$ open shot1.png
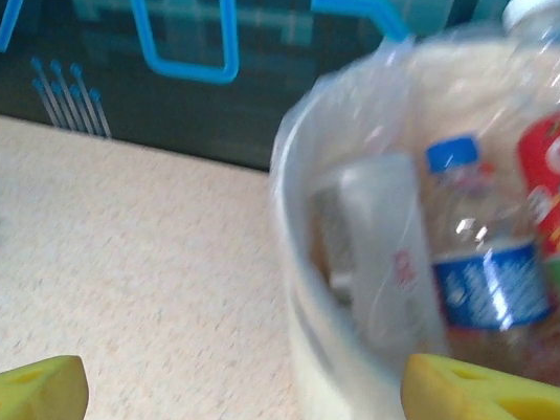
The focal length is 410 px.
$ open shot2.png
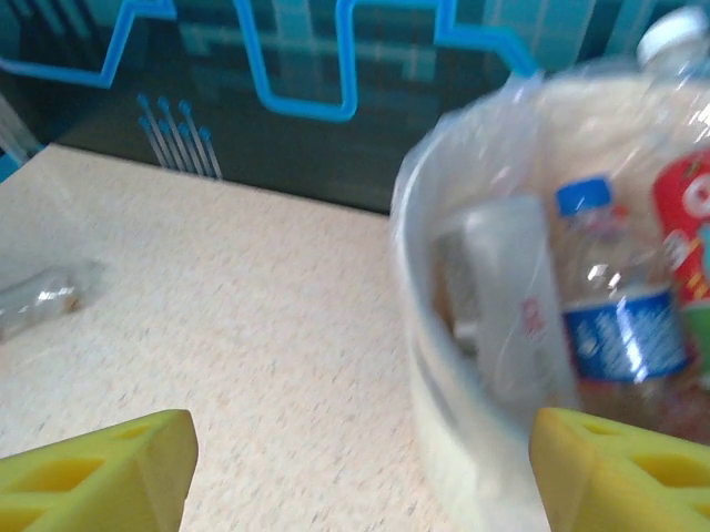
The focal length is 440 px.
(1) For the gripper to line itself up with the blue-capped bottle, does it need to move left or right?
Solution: right
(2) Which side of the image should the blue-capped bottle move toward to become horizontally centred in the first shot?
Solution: left
